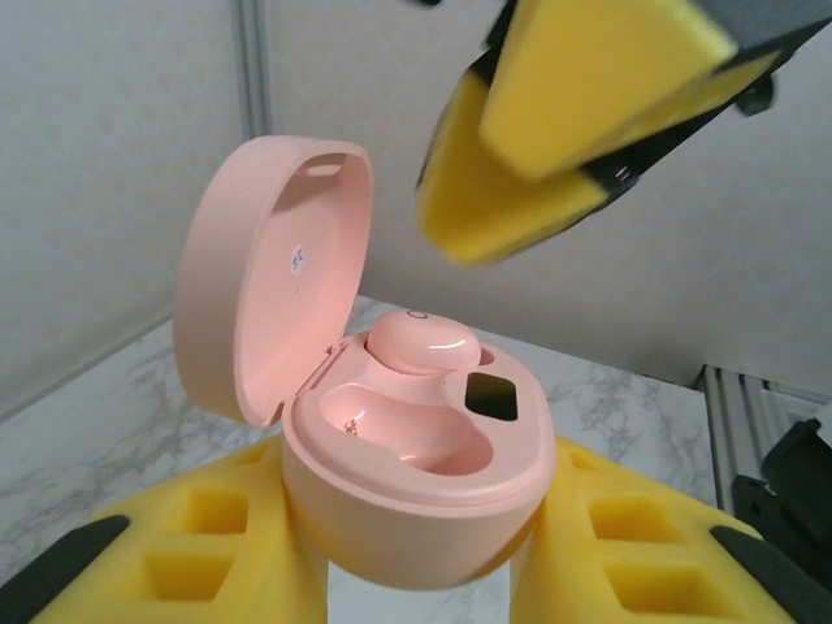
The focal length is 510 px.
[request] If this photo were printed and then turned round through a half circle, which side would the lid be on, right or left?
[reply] Right.
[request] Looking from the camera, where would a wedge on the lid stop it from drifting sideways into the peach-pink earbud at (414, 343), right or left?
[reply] Right.
